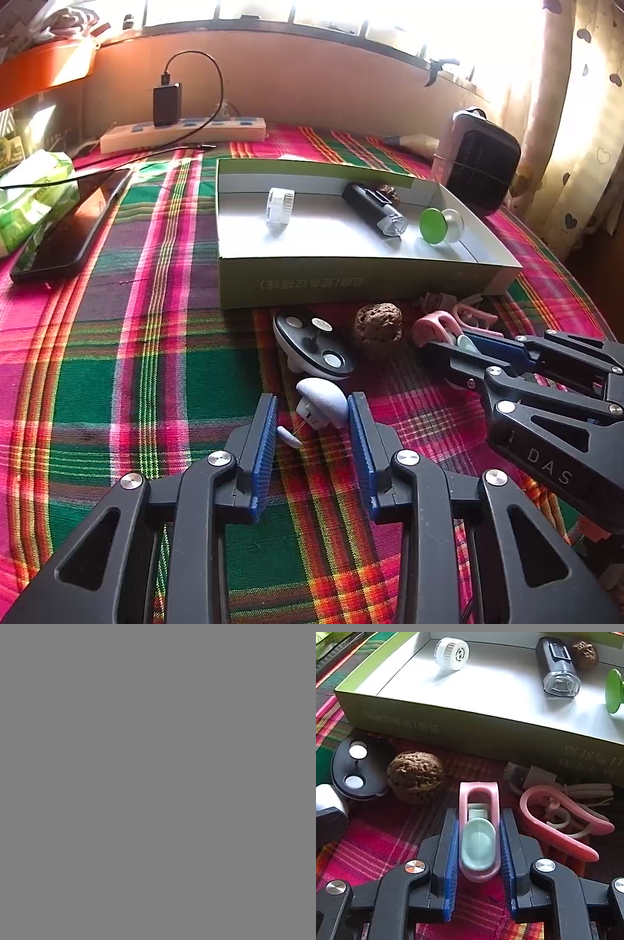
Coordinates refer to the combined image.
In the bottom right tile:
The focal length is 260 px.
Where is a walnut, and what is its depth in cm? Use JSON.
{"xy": [416, 776], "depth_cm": 12.4}
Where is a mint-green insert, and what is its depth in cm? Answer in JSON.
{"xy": [478, 839], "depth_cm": 10.1}
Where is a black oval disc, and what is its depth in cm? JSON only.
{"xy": [358, 768], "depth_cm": 13.7}
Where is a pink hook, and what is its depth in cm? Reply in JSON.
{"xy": [558, 818], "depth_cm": 12.0}
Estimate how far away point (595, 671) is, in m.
0.211
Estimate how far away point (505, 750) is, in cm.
14.4
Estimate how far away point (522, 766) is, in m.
0.135
